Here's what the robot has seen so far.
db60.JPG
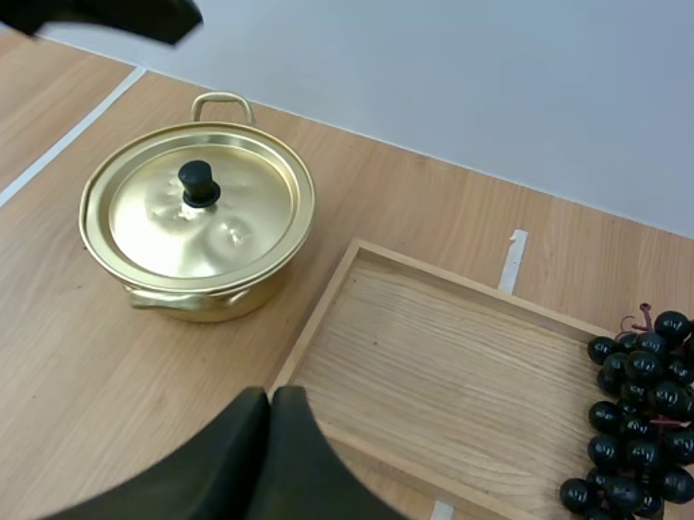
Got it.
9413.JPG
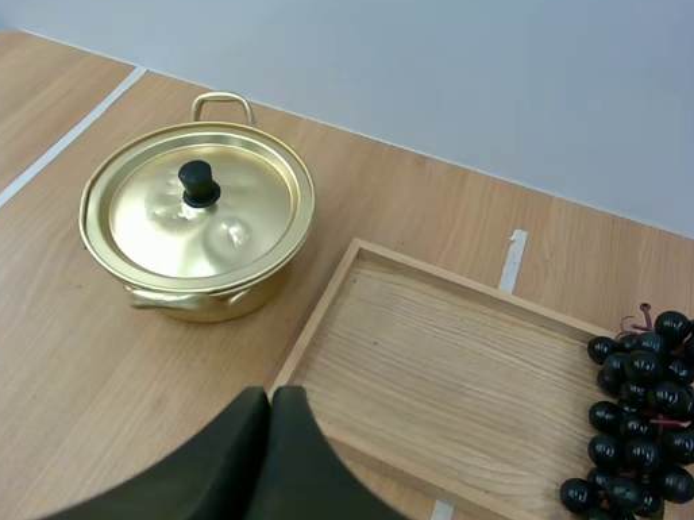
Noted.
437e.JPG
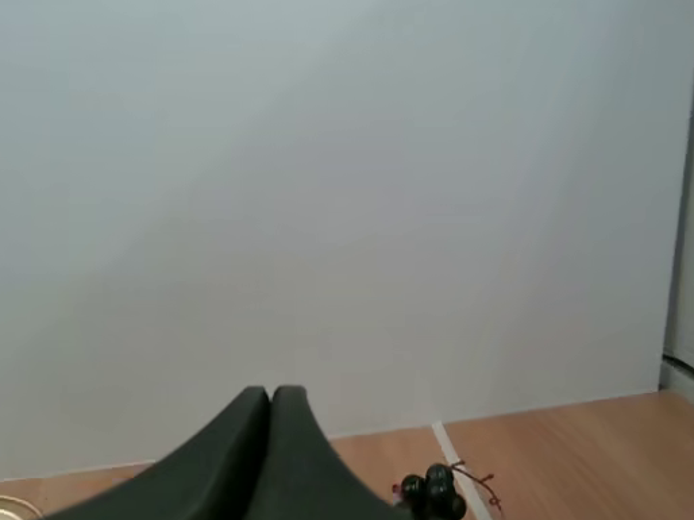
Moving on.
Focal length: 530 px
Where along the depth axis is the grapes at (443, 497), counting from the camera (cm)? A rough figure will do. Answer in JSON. {"value_cm": 36}
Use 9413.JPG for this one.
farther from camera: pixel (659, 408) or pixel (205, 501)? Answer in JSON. {"value": "pixel (659, 408)"}
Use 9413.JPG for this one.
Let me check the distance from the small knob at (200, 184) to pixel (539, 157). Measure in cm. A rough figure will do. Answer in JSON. {"value_cm": 31}
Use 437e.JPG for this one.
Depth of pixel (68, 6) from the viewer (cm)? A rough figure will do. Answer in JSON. {"value_cm": 39}
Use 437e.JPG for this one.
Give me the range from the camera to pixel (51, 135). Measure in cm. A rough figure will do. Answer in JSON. {"value_cm": 42}
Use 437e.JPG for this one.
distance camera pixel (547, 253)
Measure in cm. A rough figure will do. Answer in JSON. {"value_cm": 52}
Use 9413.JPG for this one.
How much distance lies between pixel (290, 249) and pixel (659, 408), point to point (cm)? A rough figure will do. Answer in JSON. {"value_cm": 25}
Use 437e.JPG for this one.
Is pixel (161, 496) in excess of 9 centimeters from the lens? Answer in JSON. {"value": false}
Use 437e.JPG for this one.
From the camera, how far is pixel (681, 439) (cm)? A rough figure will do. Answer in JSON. {"value_cm": 51}
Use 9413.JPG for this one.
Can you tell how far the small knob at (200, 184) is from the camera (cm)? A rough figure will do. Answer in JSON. {"value_cm": 36}
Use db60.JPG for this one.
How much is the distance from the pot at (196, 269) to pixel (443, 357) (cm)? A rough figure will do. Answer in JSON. {"value_cm": 19}
